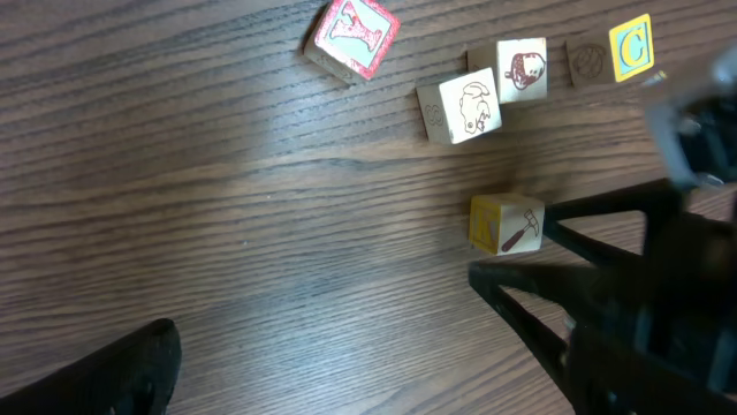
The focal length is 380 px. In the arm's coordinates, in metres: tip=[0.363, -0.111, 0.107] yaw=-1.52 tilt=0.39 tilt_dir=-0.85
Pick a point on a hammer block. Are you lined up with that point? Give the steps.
Hammer block: at (508, 213)
Spot straight below the gripper: (302, 226)
Offset right in the image ≈ 0.110 m
Offset up in the image ≈ 0.007 m
Image right, in the arm's axes = (cos(yaw), sin(yaw)) = (cos(-1.52), sin(-1.52)) = (0.051, -0.999)
Image up, in the arm's axes = (-sin(yaw), cos(yaw)) = (0.999, 0.051)
Move = offset right × image right + offset up × image up = 0.110 × (0.051, -0.999) + 0.007 × (0.999, 0.051) = (0.013, -0.110) m
New position = tip + move = (0.363, -0.111) + (0.013, -0.110) = (0.376, -0.221) m
Length of the move = √(0.013² + (-0.110)²) = 0.111 m
Lined up (within 0.02 m)? 0.111 ≥ 0.02, so no
